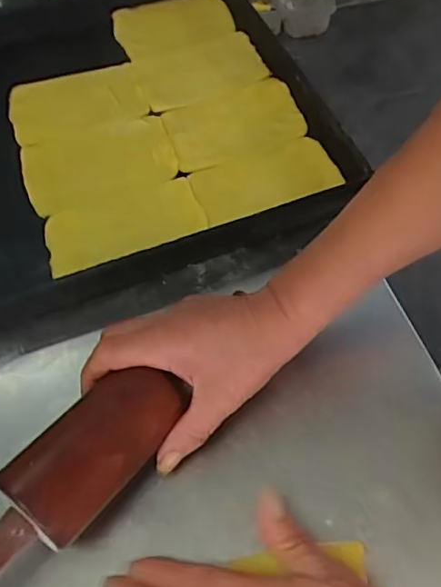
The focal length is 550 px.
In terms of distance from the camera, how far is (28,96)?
0.601 metres

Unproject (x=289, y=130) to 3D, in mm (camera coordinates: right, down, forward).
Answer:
(72, -171, 569)

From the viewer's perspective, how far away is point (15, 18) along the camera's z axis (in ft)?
2.140

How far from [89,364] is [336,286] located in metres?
0.179

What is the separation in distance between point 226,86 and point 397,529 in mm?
461

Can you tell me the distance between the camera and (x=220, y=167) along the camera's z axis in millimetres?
547

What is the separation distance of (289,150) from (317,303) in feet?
0.778

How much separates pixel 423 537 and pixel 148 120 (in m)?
0.452

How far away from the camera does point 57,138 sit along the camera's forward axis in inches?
22.14

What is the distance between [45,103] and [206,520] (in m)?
0.456

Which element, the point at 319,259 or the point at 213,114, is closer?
the point at 319,259

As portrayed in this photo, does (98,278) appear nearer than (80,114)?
Yes

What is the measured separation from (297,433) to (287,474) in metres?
0.031

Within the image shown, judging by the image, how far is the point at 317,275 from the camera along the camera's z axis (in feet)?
1.210

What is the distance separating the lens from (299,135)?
0.565 m

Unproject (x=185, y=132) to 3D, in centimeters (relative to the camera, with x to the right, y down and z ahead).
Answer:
(-3.6, -16.6, 56.3)

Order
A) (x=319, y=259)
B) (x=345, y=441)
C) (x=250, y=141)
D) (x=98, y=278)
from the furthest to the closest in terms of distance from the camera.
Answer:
(x=250, y=141), (x=98, y=278), (x=345, y=441), (x=319, y=259)

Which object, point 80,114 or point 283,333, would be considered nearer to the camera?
point 283,333

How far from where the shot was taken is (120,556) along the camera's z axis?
14.54 inches

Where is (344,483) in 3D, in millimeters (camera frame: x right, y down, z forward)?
(90, 138, 397)

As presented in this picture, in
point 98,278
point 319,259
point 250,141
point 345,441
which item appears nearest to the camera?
point 319,259

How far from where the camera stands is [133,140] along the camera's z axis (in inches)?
21.70

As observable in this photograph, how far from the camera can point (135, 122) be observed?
0.565 metres
